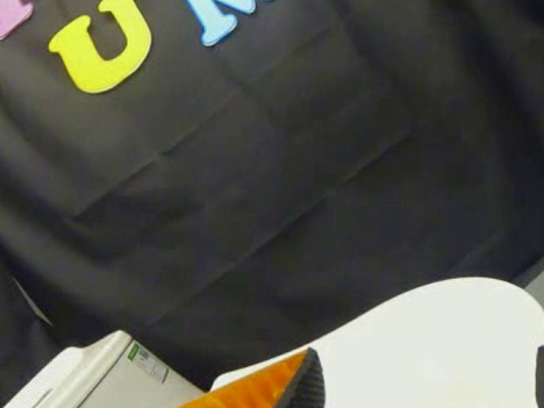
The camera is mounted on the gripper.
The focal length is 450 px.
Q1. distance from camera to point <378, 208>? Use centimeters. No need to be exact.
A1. 109cm

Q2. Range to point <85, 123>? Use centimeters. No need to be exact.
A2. 122cm

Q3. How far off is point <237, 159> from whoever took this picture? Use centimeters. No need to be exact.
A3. 116cm

